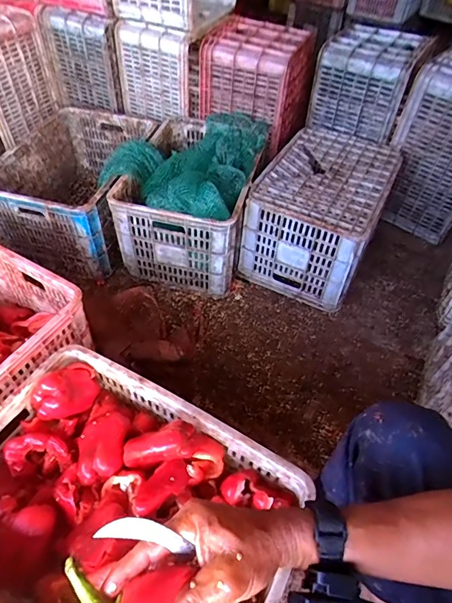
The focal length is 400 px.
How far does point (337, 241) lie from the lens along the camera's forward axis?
1.038 m

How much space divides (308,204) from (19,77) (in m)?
1.163

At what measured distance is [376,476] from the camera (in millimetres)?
432

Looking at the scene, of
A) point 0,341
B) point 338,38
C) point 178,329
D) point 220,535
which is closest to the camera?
point 220,535

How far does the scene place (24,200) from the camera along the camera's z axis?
1069 millimetres

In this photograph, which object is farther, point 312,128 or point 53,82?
point 53,82

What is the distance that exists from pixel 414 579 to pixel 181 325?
86.1 cm

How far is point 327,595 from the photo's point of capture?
1.055 ft

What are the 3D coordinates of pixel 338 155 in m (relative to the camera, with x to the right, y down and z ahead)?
(0.356, -0.462, 1.271)

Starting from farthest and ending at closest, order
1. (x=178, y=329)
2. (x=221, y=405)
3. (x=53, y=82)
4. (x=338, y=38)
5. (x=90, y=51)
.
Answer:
(x=53, y=82)
(x=90, y=51)
(x=338, y=38)
(x=178, y=329)
(x=221, y=405)

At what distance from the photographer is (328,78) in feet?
4.166

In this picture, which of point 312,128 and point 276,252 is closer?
point 276,252

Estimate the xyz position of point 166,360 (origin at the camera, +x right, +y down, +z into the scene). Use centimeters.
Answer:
(-15.2, 15.0, 102.0)

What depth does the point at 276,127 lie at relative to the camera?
4.401ft

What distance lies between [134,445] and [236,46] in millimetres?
1205

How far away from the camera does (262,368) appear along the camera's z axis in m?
1.072

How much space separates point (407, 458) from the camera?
1.402ft

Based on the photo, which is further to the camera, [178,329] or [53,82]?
[53,82]

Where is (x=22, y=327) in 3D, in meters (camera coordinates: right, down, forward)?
(-0.495, 0.063, 0.978)

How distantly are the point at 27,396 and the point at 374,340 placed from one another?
2.963 ft

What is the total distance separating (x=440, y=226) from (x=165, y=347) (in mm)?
1012

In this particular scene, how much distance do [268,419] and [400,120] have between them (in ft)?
3.296

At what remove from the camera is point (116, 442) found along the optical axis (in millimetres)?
671
